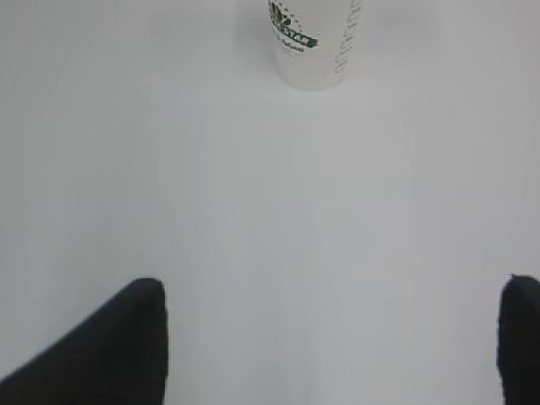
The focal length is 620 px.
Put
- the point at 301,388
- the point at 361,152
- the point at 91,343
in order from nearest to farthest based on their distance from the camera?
the point at 91,343, the point at 301,388, the point at 361,152

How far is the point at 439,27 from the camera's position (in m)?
0.53

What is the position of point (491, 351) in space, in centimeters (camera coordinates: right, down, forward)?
(12.9, 8.7, 36.0)

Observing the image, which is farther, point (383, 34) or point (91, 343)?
point (383, 34)

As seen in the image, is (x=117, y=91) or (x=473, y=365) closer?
(x=473, y=365)

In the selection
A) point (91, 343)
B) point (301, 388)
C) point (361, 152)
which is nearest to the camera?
point (91, 343)

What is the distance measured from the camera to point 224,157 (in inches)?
17.48

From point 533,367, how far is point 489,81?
43.0 cm

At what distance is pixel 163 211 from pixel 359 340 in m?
0.15

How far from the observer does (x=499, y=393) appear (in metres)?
0.35

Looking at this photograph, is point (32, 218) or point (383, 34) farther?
point (383, 34)

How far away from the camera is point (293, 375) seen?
1.163ft

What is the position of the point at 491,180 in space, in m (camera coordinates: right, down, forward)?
(0.158, -0.015, 0.432)

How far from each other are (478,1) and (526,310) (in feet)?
1.68

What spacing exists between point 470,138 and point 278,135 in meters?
0.14

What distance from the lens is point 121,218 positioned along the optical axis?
0.41 meters

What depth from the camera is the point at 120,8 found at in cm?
53.6

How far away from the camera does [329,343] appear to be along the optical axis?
365 millimetres

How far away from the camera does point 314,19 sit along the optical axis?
41.5 cm

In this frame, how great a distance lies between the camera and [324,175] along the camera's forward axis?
1.426ft

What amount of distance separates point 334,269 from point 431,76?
0.20 meters

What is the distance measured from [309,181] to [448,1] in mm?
246

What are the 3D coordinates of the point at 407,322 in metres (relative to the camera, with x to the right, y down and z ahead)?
(0.082, 0.072, 0.371)
